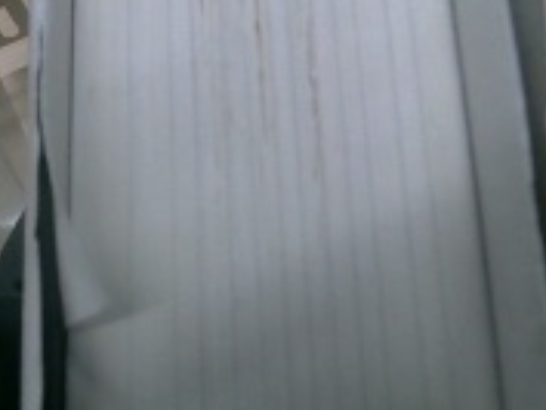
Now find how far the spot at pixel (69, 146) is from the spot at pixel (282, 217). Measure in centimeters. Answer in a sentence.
The direct distance between the spot at pixel (282, 217) and the spot at pixel (69, 146) works out to 2.4 centimeters.
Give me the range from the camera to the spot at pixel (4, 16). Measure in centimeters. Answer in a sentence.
The z-distance from the camera to the spot at pixel (4, 16) is 23.5 centimeters.
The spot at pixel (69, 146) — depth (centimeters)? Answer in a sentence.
The distance from the camera to the spot at pixel (69, 146) is 6.9 centimeters.
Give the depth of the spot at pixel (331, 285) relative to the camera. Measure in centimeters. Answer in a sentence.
The estimated depth of the spot at pixel (331, 285) from the camera is 6.9 centimeters.
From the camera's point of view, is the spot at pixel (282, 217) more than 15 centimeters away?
No
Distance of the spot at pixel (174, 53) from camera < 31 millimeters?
No
